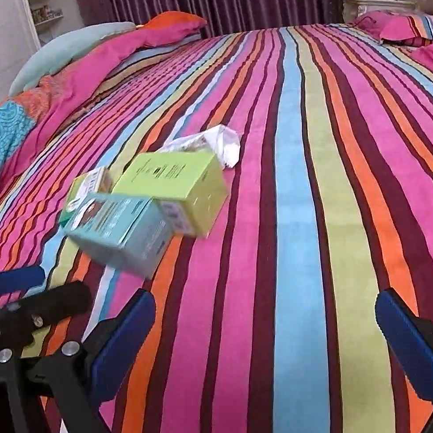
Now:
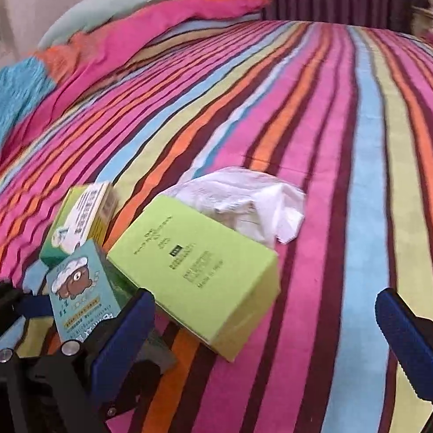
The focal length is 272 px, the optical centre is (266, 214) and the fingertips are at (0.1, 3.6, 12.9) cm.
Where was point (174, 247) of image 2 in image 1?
[156, 169]
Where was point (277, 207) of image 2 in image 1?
[217, 138]
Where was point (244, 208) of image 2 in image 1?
[199, 143]
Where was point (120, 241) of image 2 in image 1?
[121, 179]
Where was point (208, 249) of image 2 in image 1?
[176, 163]
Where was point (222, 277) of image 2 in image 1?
[186, 171]
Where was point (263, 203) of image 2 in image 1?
[210, 135]
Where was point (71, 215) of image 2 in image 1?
[80, 191]
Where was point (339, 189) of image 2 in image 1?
[267, 134]
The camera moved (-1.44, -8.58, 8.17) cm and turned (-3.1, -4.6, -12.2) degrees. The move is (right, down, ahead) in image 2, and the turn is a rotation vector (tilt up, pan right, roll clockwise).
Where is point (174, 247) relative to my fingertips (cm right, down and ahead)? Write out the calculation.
Match in image 1: (156, 169)
Lens distortion: too large to triangulate
Depth by eye ≈ 13.7 cm
Right of the camera ≈ -4.8 cm
Down from the camera ≈ 1.8 cm
Offset = (right, down, depth) − fingertips = (-4.8, 1.8, 13.7) − (0.1, 3.6, 12.9) = (-4.9, -1.8, 0.8) cm
Between the fingers? maybe
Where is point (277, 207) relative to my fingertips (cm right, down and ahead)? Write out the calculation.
Match in image 1: (217, 138)
Lens distortion: small
Without the rotation = (217, 138) rotated by (3.1, 4.6, 12.2) degrees = (257, 116)
Parallax in y = 116 − 207 = -91 px
Pixels from centre = 116 − 214 = -98 px
Depth = (focal length × move down − pixels from centre × move ahead) / parallax = (272 × (-8.58) − (-98) × 8.17) / (-91) = (-2333.76 − (-800.66)) / (-91) = -1533.1 / (-91) = 16.8 cm
Right of the camera = (x − centre x) × depth / focal length = (277 − 266) × 16.8 / 272 = 0.7 cm
Down from the camera = (y − centre y) × depth / focal length = (207 − 214) × 16.8 / 272 = -0.4 cm
Offset = (right, down, depth) − fingertips = (0.7, -0.4, 16.8) − (0.1, 3.6, 12.9) = (0.6, -4.0, 3.9) cm
Between the fingers? no
